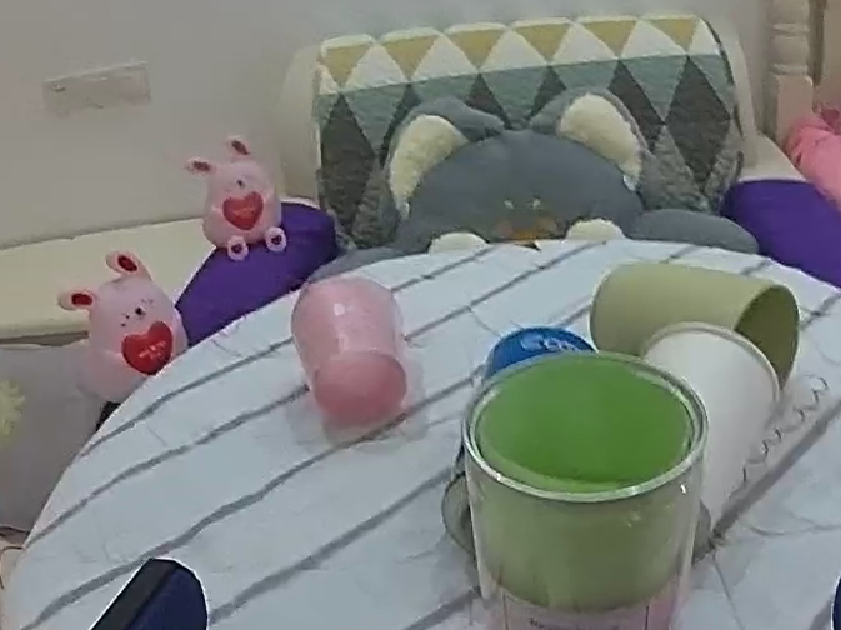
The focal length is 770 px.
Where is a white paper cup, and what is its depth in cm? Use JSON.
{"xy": [721, 364], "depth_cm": 34.4}
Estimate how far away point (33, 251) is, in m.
1.421
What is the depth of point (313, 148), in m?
1.166
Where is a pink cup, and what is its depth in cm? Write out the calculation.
Location: (346, 341)
Opposite edges: (338, 278), (363, 428)
Span in pixels = sqrt((363 - 338)^2 + (428 - 278)^2) = 152 px
Physical span: about 8.9 cm
Distance = focal length * physical span / span in pixels = 770 * 8.9 / 152 = 45.1 cm
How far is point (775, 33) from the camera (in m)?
1.225
